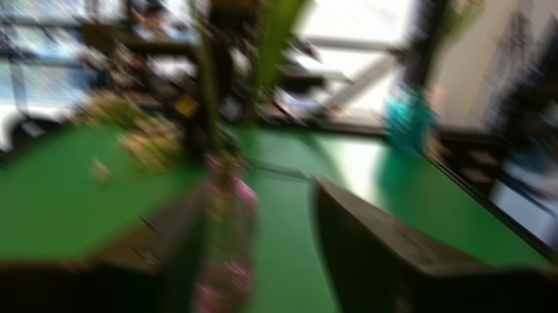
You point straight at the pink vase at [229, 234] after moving 13 millimeters to the left and 94 millimeters down.
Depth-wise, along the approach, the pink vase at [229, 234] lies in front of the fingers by 104 millimeters.
